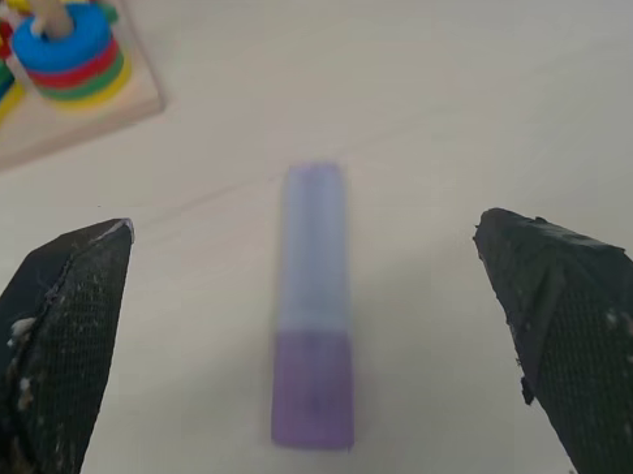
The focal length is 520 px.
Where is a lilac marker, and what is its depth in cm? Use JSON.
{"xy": [311, 417], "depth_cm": 17.8}
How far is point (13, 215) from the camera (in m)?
0.26
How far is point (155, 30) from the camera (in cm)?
32.8
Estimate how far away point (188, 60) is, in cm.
30.8
